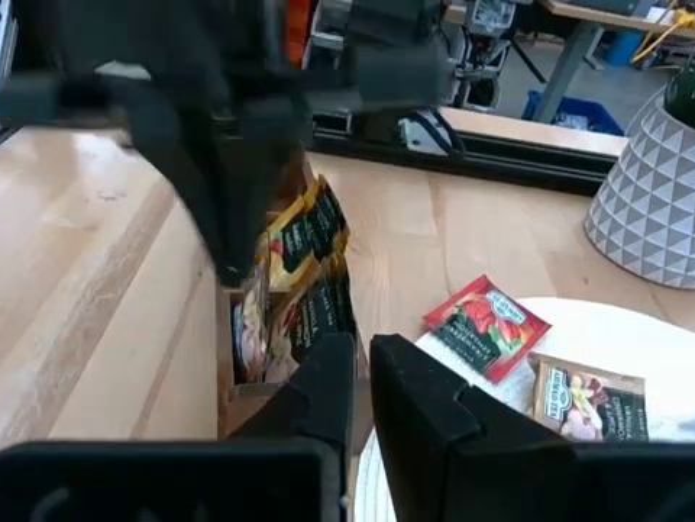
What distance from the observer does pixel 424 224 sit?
1.440 feet

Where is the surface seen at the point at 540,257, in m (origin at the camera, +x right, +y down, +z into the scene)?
(0.171, -0.003, 0.428)

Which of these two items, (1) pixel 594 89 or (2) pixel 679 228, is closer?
(2) pixel 679 228

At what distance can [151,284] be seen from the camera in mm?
326

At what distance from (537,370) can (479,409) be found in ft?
0.904

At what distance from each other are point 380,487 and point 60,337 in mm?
213

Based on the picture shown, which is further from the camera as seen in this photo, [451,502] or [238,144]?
[238,144]

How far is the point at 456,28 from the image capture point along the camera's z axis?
1896 mm

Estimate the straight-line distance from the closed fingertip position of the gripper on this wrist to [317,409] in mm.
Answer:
45

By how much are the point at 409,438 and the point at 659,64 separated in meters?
4.394

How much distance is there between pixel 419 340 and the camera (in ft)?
1.071

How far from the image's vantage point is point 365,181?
0.481 metres

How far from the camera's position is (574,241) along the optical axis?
18.00 inches

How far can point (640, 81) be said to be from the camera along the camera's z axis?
3.417 m

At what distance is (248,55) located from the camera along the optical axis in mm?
175

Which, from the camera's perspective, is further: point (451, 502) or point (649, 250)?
point (649, 250)

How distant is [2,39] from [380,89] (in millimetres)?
451

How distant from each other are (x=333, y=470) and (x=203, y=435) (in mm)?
242

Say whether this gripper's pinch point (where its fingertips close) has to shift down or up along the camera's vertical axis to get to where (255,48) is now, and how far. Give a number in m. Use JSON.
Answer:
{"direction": "up", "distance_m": 0.100}

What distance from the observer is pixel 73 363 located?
268 millimetres

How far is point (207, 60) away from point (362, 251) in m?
0.249

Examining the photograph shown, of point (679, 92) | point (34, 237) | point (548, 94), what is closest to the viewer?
point (34, 237)

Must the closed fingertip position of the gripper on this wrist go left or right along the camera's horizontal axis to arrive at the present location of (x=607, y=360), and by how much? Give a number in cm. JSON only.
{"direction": "right", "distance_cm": 18.1}

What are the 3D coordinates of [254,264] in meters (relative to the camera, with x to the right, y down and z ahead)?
(-0.043, 0.002, 0.213)

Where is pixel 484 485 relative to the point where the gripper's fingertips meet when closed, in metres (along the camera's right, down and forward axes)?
(0.012, 0.005, -0.058)

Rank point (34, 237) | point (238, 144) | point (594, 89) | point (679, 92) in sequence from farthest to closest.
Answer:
point (594, 89), point (679, 92), point (34, 237), point (238, 144)

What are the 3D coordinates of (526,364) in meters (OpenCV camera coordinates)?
(0.121, 0.070, 0.325)
